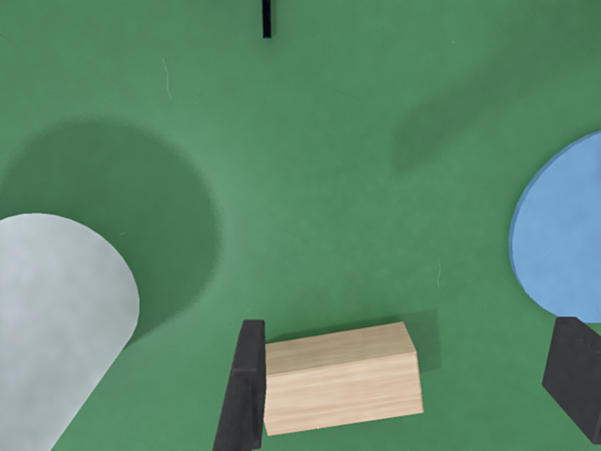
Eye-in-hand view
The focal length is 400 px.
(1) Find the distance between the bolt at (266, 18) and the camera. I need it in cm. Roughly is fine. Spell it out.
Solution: seventeen centimetres
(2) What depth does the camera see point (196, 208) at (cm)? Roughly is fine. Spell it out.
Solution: twenty centimetres
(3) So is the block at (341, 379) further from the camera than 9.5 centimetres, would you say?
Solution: yes
